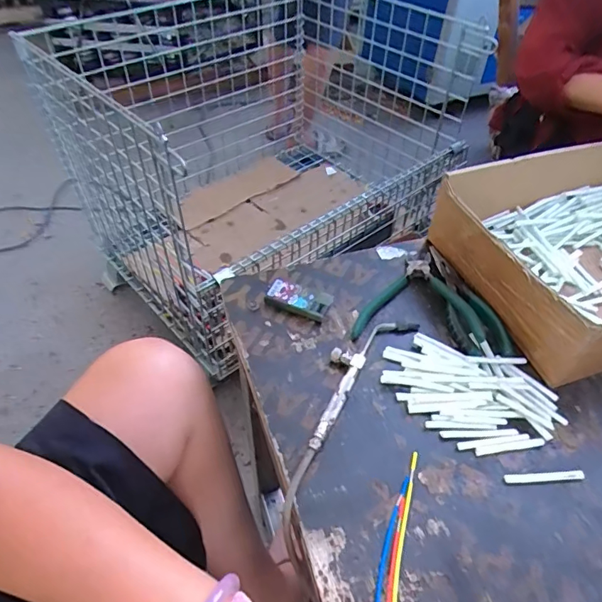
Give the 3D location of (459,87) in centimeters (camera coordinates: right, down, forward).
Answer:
(37.0, -50.0, 109.8)

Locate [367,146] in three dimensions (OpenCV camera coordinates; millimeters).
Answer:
(194, -452, 1368)

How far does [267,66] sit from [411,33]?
1.502 ft

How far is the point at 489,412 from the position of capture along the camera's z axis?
41.4cm

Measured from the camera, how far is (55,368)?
112.5cm

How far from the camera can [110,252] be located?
1.227 m

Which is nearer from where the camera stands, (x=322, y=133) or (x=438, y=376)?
(x=438, y=376)

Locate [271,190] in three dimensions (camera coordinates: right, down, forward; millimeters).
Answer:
(-87, -323, 1363)

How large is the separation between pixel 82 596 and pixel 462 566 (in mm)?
255

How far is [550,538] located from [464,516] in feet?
0.211

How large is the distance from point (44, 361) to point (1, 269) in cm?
41.3

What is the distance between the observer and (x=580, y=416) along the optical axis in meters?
0.420

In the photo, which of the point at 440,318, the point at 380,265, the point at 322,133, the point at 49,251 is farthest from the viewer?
the point at 322,133

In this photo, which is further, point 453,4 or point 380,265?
point 453,4

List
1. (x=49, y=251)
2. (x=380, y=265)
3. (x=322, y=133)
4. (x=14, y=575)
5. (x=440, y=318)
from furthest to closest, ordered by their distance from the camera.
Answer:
1. (x=322, y=133)
2. (x=49, y=251)
3. (x=380, y=265)
4. (x=440, y=318)
5. (x=14, y=575)

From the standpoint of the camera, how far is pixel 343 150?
5.220 ft

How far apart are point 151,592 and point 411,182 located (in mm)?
956

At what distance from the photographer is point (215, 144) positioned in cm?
140.8

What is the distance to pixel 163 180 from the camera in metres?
0.719

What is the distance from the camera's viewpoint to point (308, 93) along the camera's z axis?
1.404 m

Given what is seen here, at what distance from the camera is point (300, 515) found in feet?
1.169

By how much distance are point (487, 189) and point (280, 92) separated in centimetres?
105.5

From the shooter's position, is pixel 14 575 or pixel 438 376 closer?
pixel 14 575
